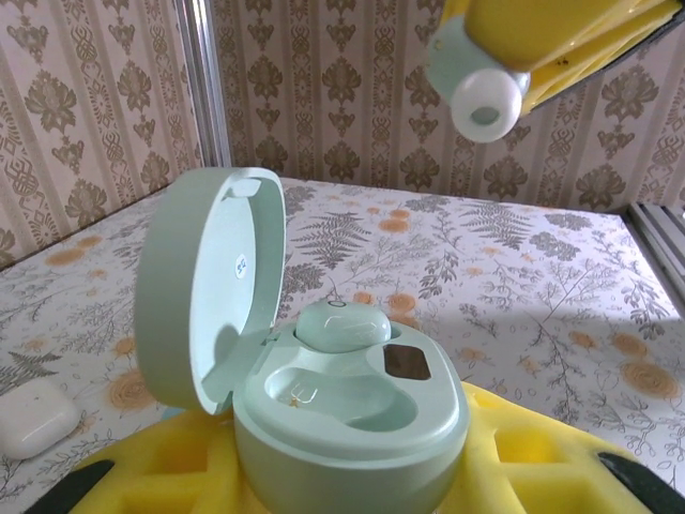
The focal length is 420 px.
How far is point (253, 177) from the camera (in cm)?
7.4
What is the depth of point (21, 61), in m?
0.475
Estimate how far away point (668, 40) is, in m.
0.531
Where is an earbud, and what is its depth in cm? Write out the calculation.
Location: (332, 327)
Opposite edges: (295, 327), (390, 327)
Apparent size = 390 - 295 = 95 px
Physical size ~ 2.1 cm
Distance from the camera = focal length * physical size / apparent size = 420 * 2.1 / 95 = 9.3 cm
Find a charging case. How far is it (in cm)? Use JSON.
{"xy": [355, 428], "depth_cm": 5.8}
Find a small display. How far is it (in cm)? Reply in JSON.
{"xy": [405, 361], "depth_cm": 8.0}
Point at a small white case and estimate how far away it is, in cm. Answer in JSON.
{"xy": [39, 417], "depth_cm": 27.2}
